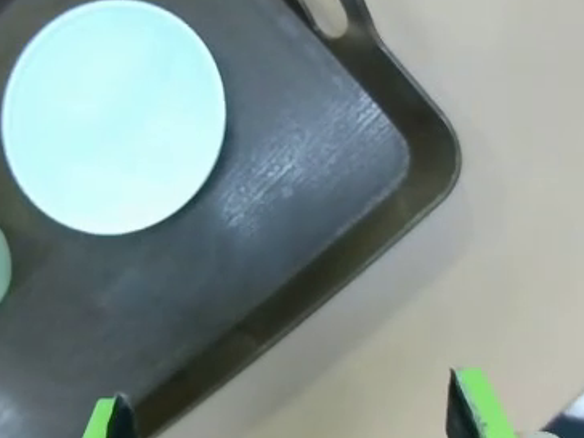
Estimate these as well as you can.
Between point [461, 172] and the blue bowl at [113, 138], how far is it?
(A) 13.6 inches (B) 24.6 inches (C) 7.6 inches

C

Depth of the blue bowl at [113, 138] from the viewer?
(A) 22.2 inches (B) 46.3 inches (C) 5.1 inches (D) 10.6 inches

D

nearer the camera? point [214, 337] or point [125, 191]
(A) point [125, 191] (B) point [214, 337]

A

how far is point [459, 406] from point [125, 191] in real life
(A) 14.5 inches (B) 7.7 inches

B

